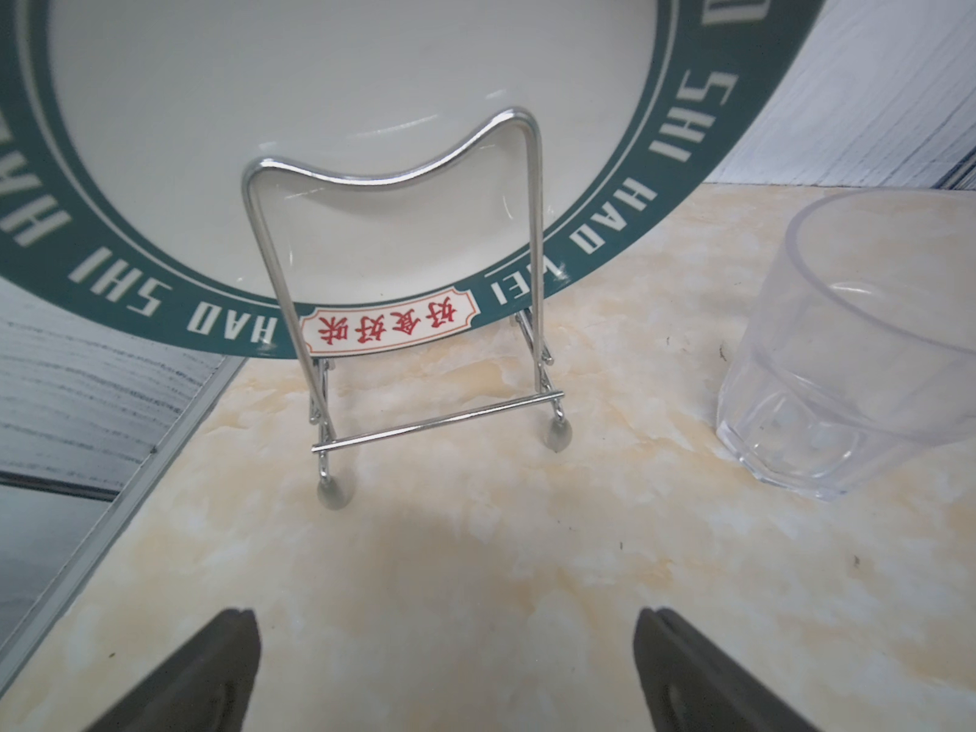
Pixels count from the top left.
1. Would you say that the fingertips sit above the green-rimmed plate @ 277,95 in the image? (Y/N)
N.
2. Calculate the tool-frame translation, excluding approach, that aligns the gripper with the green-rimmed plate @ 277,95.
Left: 3.5 cm, up: 10.1 cm.
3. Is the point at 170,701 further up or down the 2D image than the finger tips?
Down.
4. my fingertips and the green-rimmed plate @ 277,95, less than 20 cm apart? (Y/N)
Y.
